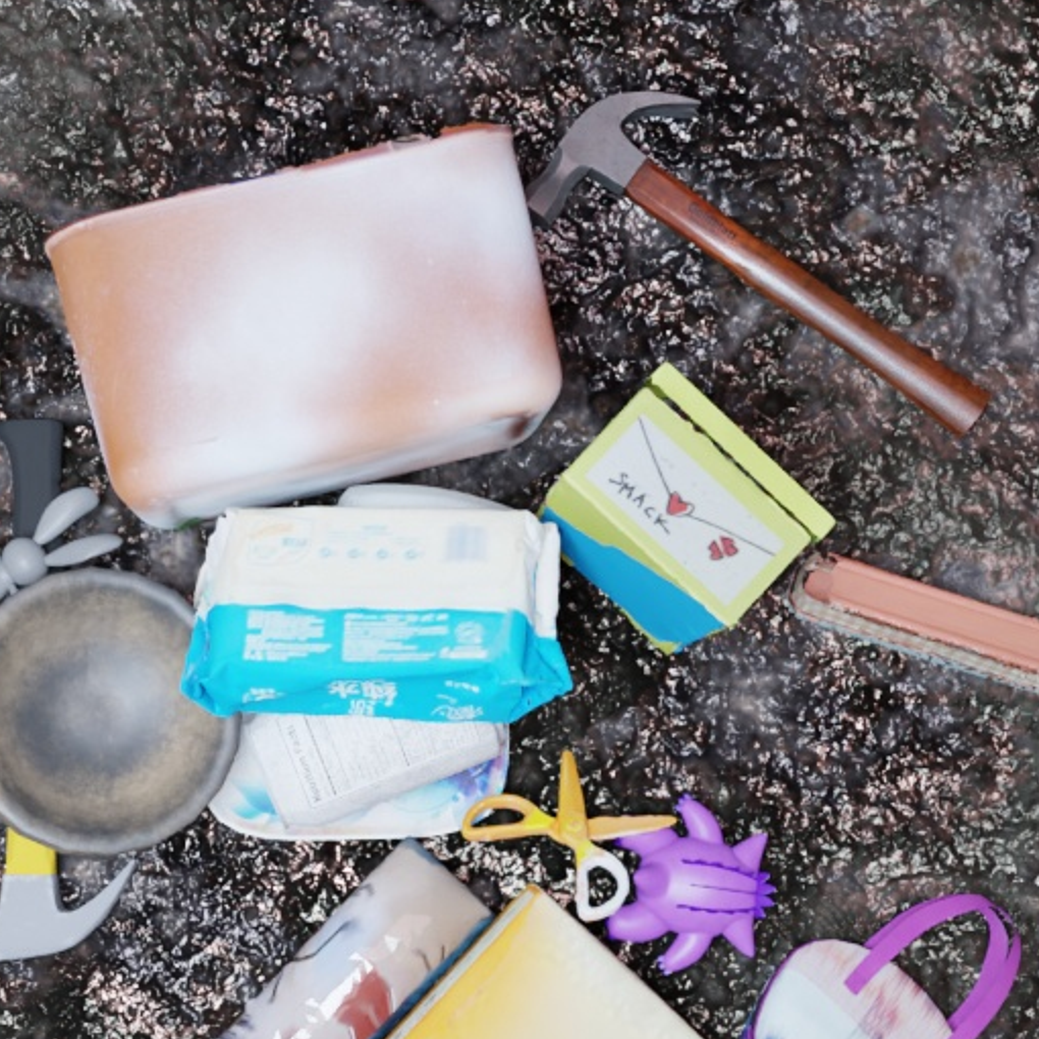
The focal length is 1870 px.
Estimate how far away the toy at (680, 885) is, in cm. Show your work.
Edges: (681, 796), (680, 971)
True size across the view: about 10.2 cm
Size in the image = sqrt((681 - 680)^2 + (971 - 796)^2) = 175 px
Distance from the camera = focal length * true size / size in the image = 1870 * 10.2 / 175 = 109.0 cm
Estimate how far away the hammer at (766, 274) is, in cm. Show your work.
Edges: (543, 171), (989, 397)
True size across the view: about 30.1 cm
Size in the image = sqrt((989 - 543)^2 + (397 - 171)^2) = 500 px
Distance from the camera = focal length * true size / size in the image = 1870 * 30.1 / 500 = 112.6 cm
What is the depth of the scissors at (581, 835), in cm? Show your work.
Edges: (476, 803), (627, 900)
True size across the view: about 10.4 cm
Size in the image = sqrt((627 - 476)^2 + (900 - 803)^2) = 179 px
Distance from the camera = focal length * true size / size in the image = 1870 * 10.4 / 179 = 108.6 cm
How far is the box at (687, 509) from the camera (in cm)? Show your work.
Edges: (597, 435), (759, 597)
True size across the view: about 12.6 cm
Size in the image = sqrt((759 - 597)^2 + (597 - 435)^2) = 229 px
Distance from the camera = focal length * true size / size in the image = 1870 * 12.6 / 229 = 102.9 cm
